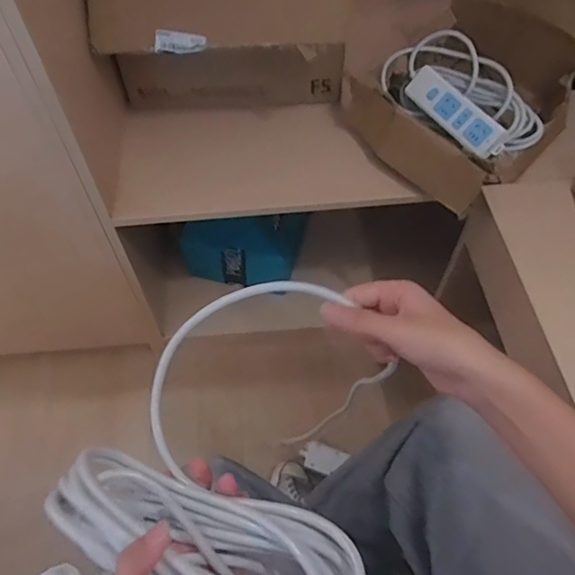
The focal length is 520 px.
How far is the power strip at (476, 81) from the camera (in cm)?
82.7
